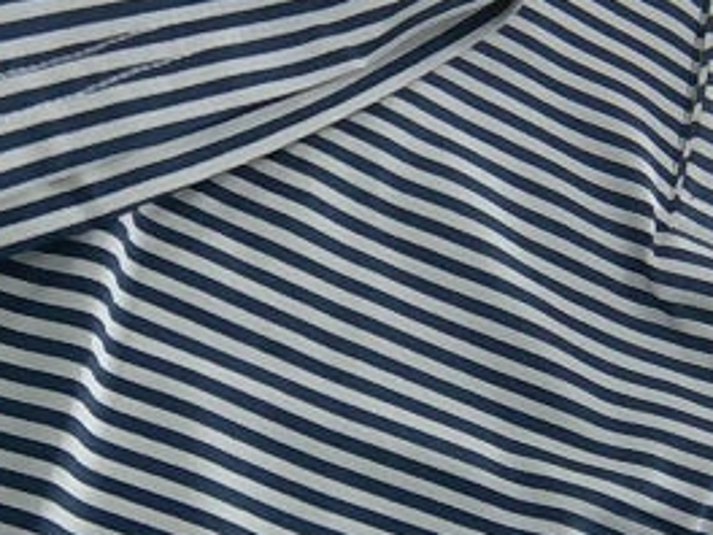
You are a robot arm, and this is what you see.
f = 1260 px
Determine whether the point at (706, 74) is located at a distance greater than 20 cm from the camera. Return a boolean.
true

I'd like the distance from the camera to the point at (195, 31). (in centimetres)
Around 24.8 cm.

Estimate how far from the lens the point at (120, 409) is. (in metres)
Close to 0.232 m.

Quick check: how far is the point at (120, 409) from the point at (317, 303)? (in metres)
Just about 0.047 m.

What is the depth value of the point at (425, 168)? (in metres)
Somewhere near 0.271 m.

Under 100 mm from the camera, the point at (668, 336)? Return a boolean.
false

